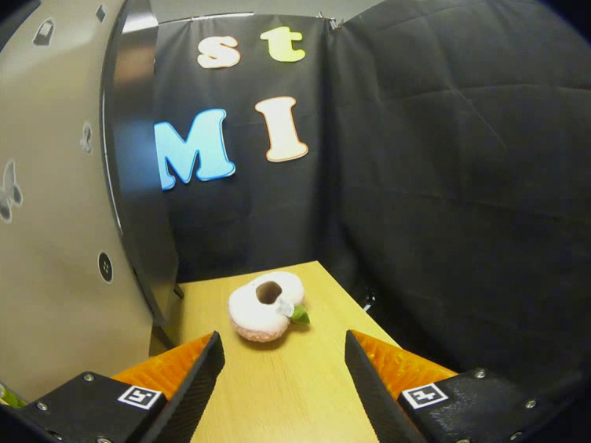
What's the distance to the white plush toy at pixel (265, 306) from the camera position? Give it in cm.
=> It's roughly 47.1 cm from the lens.
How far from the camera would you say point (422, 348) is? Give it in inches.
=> The camera is 30.8 in from point (422, 348).
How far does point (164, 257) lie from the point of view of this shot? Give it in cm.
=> 50.9 cm from the camera.
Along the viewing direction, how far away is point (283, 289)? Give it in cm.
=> It's about 51.6 cm away.
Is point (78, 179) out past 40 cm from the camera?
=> No.
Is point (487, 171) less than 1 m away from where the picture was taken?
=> Yes.
